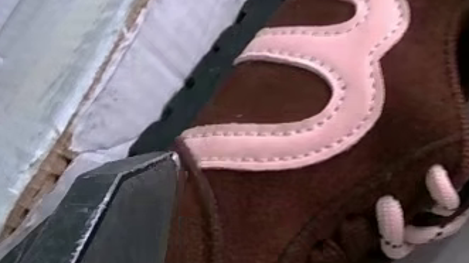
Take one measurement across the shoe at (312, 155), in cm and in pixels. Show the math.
Actual size ≈ 7.6 cm
Edge pixels: (200, 66), (424, 244)
Apparent size = √((424 − 200)² + (244 − 66)²) = 286 px
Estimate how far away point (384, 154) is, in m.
0.134
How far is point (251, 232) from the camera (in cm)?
13.0
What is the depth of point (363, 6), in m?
0.148
